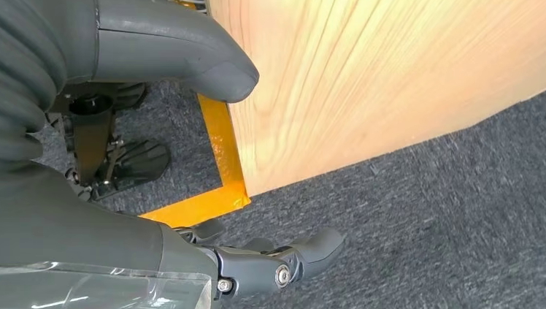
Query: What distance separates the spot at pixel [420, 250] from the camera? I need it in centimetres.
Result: 76.7 centimetres
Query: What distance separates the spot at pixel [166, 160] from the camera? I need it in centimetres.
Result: 76.0 centimetres
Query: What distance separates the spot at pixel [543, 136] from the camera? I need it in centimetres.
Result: 88.0 centimetres
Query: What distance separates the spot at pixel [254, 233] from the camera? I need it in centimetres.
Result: 74.8 centimetres
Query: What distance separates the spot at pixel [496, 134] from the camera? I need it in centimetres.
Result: 87.0 centimetres
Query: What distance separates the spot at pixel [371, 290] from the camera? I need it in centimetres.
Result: 73.5 centimetres
